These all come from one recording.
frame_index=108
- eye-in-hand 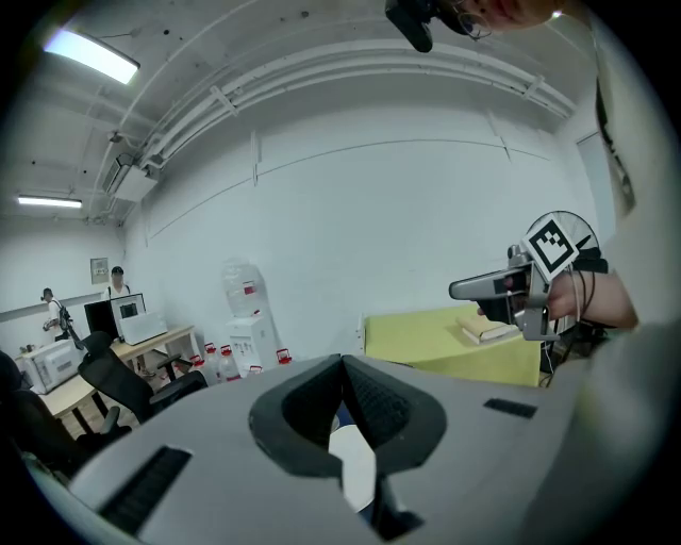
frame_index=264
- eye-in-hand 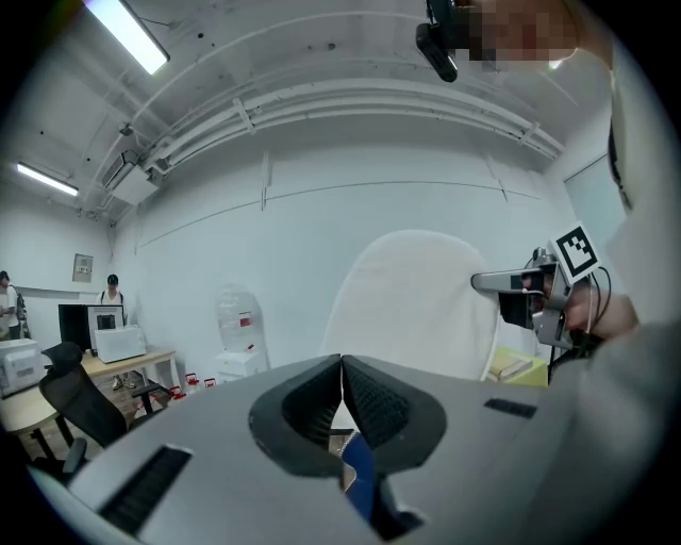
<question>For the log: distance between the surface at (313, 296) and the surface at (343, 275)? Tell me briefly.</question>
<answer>Roughly 0.30 metres.</answer>
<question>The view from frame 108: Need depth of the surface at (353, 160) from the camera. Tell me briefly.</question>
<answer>Depth: 1.24 metres.</answer>
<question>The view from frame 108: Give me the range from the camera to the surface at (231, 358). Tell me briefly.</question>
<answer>About 1.45 metres from the camera.</answer>
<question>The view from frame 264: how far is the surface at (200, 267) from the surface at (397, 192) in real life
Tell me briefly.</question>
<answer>2.14 metres or so.</answer>
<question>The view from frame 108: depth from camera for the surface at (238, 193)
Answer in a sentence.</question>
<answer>The depth is 1.45 metres.</answer>
